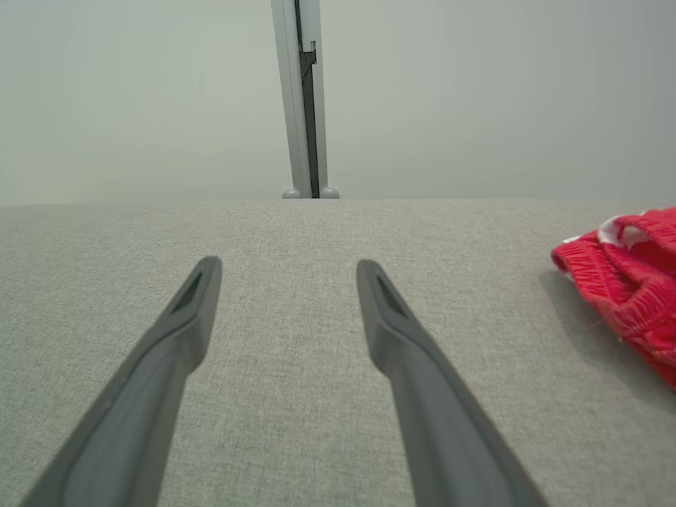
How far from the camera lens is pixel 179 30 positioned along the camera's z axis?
543 millimetres

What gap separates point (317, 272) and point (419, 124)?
453 mm

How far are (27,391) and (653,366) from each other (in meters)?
0.344

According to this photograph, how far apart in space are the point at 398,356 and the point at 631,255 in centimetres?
20.9

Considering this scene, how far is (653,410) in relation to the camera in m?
0.175

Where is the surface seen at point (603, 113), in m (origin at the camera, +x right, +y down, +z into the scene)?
(0.423, -0.225, 0.590)

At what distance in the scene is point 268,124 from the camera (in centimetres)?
62.9

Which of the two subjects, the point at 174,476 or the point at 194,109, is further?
the point at 194,109

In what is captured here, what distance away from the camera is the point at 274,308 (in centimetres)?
23.3

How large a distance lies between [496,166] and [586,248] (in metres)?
0.464

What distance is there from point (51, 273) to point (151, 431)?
0.311 meters

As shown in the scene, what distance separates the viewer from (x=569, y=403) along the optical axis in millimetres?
178

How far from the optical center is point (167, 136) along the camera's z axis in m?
0.642

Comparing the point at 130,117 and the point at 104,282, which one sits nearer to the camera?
the point at 104,282

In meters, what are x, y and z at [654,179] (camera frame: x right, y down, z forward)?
(0.543, -0.127, 0.642)

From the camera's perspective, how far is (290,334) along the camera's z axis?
21.3cm

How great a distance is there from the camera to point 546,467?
0.507 feet

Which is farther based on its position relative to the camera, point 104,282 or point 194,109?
point 194,109

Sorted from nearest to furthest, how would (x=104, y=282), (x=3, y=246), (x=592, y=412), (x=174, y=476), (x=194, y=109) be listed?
(x=174, y=476)
(x=592, y=412)
(x=104, y=282)
(x=3, y=246)
(x=194, y=109)

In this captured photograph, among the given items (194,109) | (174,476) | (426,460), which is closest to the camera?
(426,460)

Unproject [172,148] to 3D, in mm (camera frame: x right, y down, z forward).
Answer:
(-333, -214, 655)

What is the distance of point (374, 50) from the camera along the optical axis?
55.6cm
